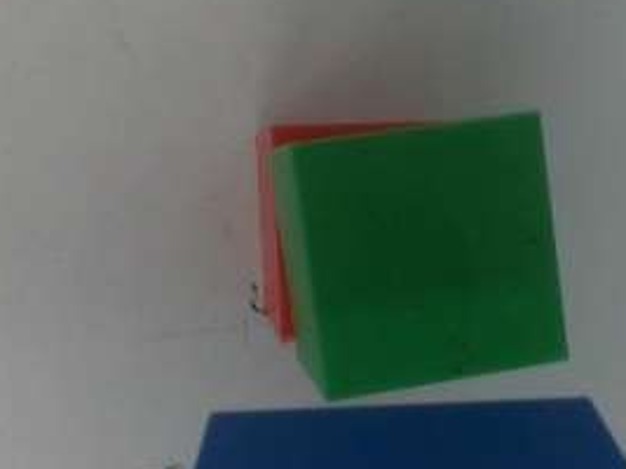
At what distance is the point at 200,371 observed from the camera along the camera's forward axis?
29.4 centimetres

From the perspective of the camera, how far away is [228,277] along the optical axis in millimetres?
293

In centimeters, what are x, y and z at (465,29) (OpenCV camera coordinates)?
(4.2, -5.7, 29.6)

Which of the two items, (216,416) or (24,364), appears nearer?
(216,416)

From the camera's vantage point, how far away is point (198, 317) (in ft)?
0.961

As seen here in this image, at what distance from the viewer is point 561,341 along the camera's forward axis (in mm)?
206

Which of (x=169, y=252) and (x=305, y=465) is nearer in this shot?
(x=305, y=465)

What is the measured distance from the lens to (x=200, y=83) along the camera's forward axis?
28.7 cm

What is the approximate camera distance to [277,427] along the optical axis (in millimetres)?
155

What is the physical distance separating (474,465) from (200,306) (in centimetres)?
15.8

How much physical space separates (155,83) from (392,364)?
120mm

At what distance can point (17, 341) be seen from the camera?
0.287 metres

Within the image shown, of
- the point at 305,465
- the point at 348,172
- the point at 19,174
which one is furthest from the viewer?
the point at 19,174

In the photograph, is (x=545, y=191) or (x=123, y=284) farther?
(x=123, y=284)

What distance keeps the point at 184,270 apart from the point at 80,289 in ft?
0.090

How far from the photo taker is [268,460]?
14.2 centimetres

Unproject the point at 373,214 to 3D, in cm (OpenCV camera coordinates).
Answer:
(1.2, -0.4, 20.1)

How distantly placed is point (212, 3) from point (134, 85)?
30 millimetres

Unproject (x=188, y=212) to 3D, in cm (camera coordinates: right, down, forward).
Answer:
(-3.3, -0.6, 28.9)

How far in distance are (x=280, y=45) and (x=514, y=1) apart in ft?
0.221

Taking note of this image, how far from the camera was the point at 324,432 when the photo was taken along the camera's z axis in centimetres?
15.4

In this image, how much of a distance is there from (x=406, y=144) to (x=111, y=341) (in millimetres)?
123

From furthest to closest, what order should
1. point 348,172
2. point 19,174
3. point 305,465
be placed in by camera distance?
point 19,174 → point 348,172 → point 305,465
